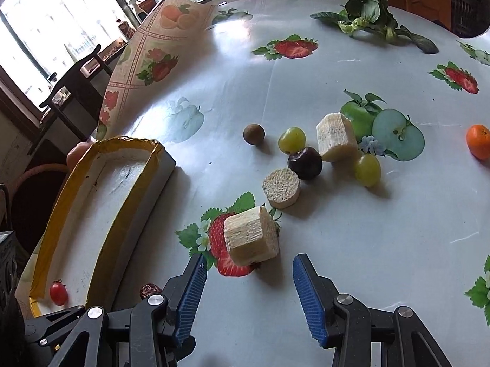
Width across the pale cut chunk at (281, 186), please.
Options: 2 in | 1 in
1 in
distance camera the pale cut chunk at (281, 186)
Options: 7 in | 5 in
7 in
